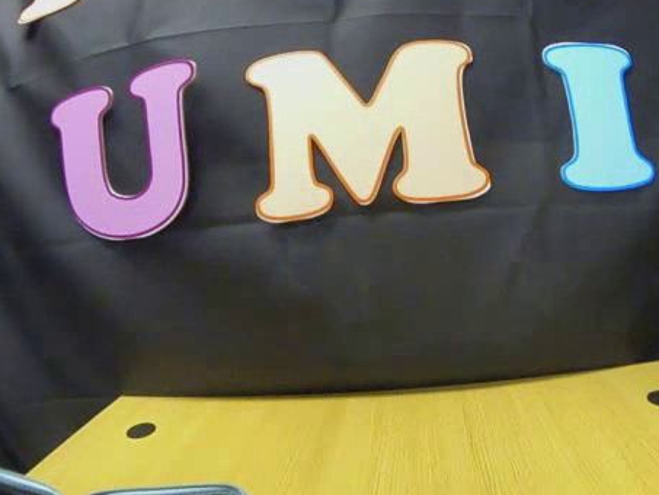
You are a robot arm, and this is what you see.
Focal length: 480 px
Distance of the surface at 438,268 from the lens?
(A) 28in
(B) 47in
Answer:
A
Which is closer: the surface at 358,399, the surface at 504,409?
(A) the surface at 358,399
(B) the surface at 504,409
Answer:
B
How far is the surface at 438,268 to the surface at 504,409?
(A) 7in
(B) 16in
(C) 25in
(D) 11in
Answer:
D
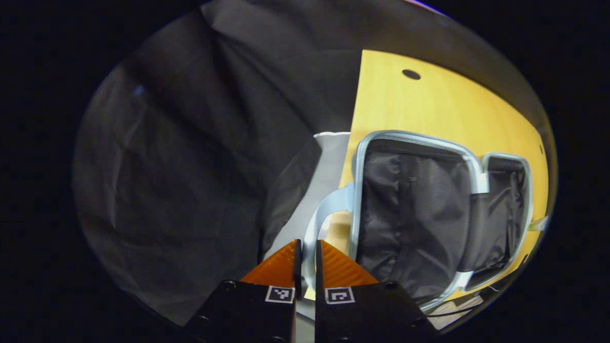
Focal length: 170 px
Distance of the surface at 276,195 from the lens?
(A) 54in
(B) 34in
Answer:
B
Which is closer: the surface at 313,60, the surface at 364,120?
(A) the surface at 364,120
(B) the surface at 313,60
Answer:
A
How far is the surface at 179,170 to the surface at 341,271?
(A) 10in
(B) 17in
Answer:
B
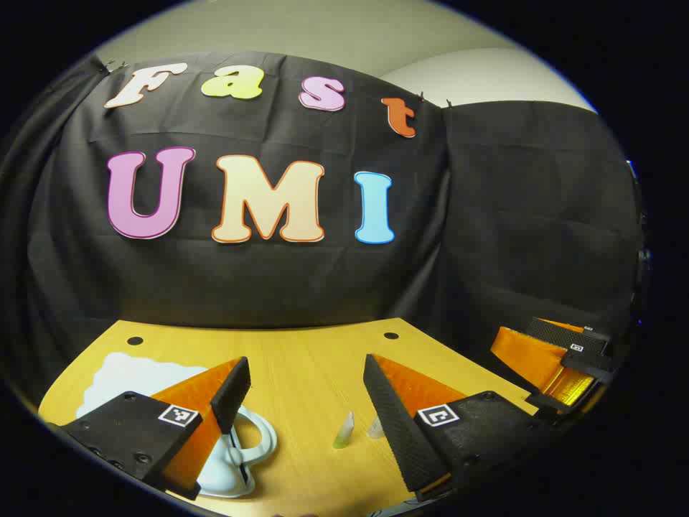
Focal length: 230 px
Distance of the surface at 320,187 from the lens?
(A) 11in
(B) 26in
(C) 17in
(D) 40in
Answer:
B
How far is the surface at 410,281 to the surface at 228,140?
(A) 17in
(B) 31in
Answer:
B
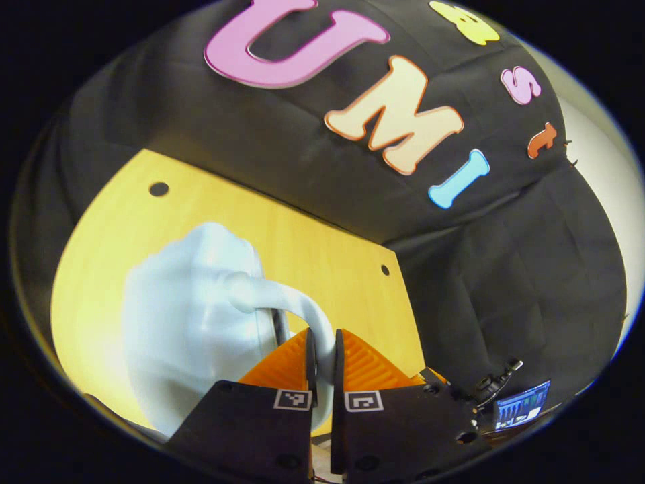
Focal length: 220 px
Distance of the surface at 394,344 from the lens?
(A) 11in
(B) 24in
(C) 6in
Answer:
B
How far is the surface at 380,337 to the surface at 451,267?
(A) 21in
(B) 30in
(C) 15in
Answer:
C
